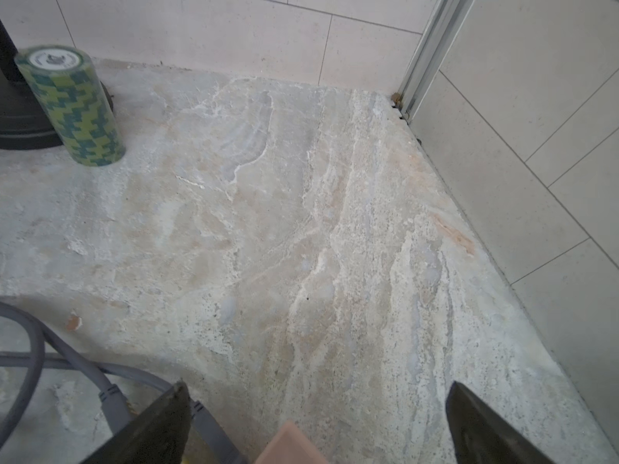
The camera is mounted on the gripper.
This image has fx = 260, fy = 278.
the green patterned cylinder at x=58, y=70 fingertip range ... 10 inches
